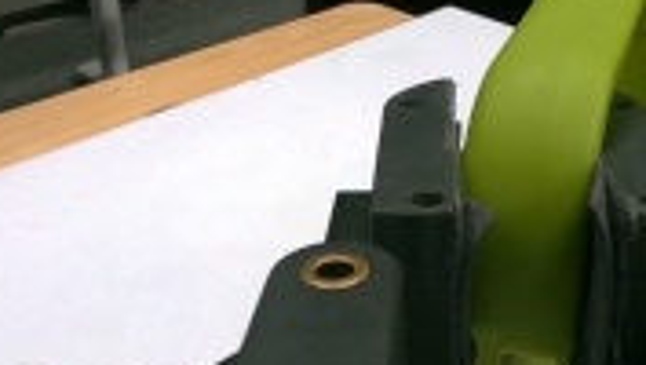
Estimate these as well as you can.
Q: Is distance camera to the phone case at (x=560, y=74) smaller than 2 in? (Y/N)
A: N.
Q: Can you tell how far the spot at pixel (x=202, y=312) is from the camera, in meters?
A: 0.337
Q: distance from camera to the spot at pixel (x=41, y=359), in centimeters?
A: 31.8
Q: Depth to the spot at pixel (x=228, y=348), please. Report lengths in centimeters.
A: 31.9
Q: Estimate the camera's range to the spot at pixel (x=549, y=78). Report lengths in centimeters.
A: 9.3
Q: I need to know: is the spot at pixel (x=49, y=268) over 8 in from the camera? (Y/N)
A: Y.
